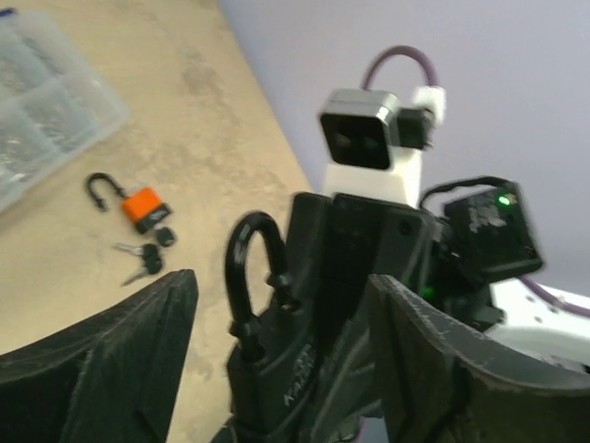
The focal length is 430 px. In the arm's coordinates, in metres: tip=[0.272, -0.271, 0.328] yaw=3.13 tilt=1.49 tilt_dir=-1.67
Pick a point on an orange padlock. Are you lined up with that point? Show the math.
Orange padlock: pixel (142, 205)
Spot straight below the gripper: (244, 296)
Offset right in the image ≈ 0.075 m, ignoring height (the point only appears left of the landing spot because of the viewpoint)
Offset up in the image ≈ 0.213 m
Image right, in the arm's axes = (cos(yaw), sin(yaw)) = (cos(3.13), sin(3.13)) = (-1.000, 0.012)
Image up, in the arm's axes = (-sin(yaw), cos(yaw)) = (-0.012, -1.000)
Move = offset right · image right + offset up · image up = 0.075 · (-1.000, 0.012) + 0.213 · (-0.012, -1.000) = (-0.078, -0.212) m
Goal = tip + move = (0.272, -0.271) + (-0.078, -0.212) = (0.194, -0.483) m
Distance to move = √((-0.078)² + (-0.212)²) = 0.226 m
Lined up (within 0.02 m)? 0.226 ≥ 0.02, so no
